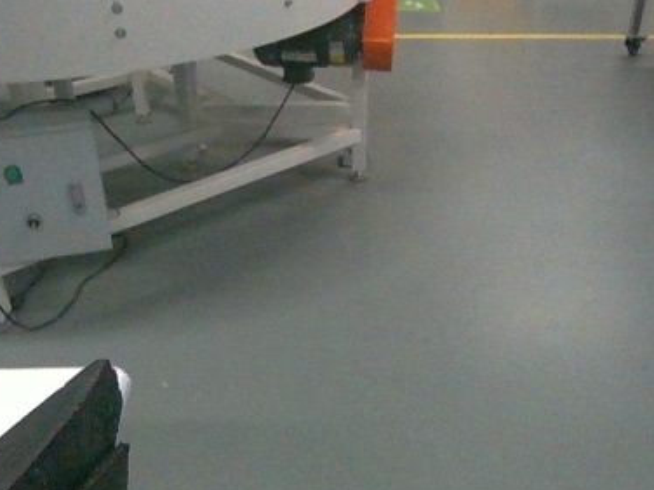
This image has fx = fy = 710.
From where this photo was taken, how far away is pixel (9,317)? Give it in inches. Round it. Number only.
66
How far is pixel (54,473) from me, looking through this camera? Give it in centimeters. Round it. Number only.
8
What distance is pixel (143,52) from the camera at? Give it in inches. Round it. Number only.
54
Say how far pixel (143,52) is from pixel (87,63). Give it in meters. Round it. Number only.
0.11
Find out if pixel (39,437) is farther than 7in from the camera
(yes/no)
No.
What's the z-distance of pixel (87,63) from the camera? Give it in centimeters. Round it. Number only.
134
